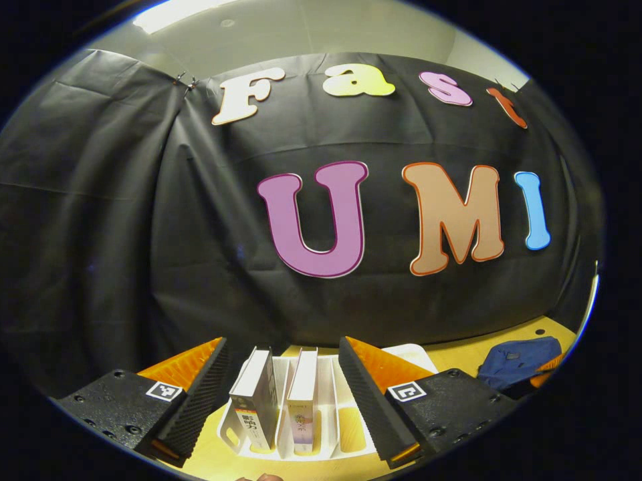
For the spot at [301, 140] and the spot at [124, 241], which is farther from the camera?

The spot at [301, 140]

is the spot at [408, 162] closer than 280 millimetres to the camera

Nope

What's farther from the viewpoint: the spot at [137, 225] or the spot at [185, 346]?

The spot at [185, 346]

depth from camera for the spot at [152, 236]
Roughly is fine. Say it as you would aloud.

Four hundred thirty-eight millimetres

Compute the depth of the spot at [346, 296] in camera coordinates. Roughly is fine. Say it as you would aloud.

Five hundred fifty-four millimetres

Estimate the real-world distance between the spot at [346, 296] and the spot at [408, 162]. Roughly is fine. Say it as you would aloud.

Four hundred twenty-five millimetres

